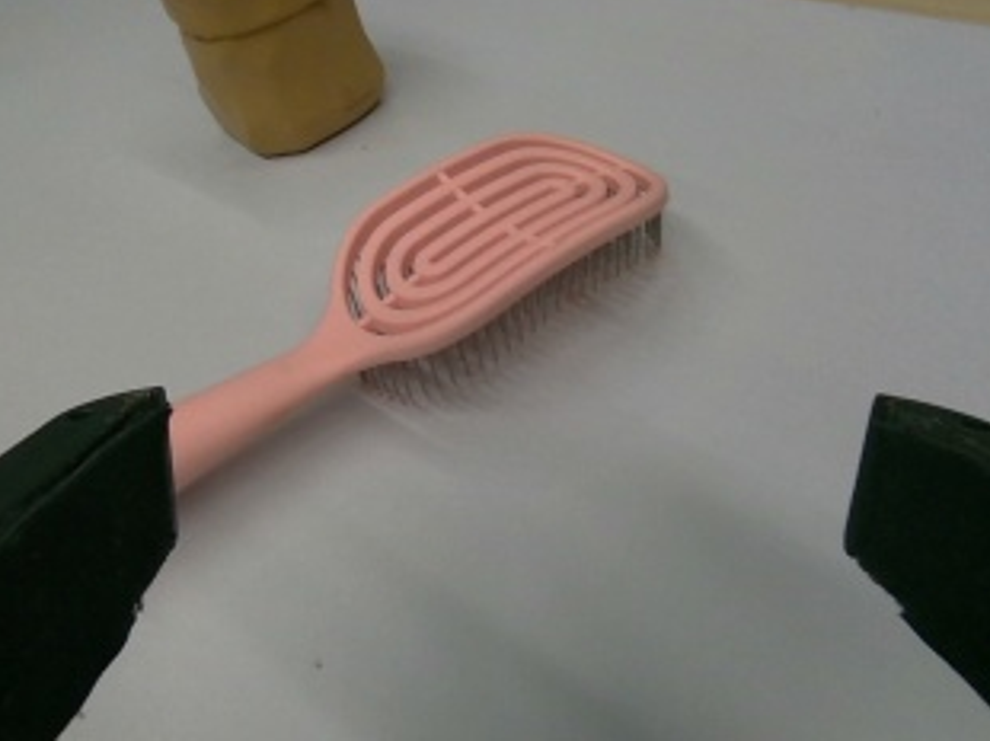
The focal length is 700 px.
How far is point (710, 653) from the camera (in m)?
0.161
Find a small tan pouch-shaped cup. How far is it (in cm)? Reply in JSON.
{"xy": [282, 59], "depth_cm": 28.5}
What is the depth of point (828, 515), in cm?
17.7
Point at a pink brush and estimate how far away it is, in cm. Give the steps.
Position in the image: (522, 221)
Endpoints: (353, 227), (443, 371)
Apparent size = sqrt((443 - 353)^2 + (371 - 227)^2) = 170 px
Physical size: about 5.6 cm
Depth = focal length * physical size / apparent size = 700 * 5.6 / 170 = 23.1 cm
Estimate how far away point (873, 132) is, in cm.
26.5
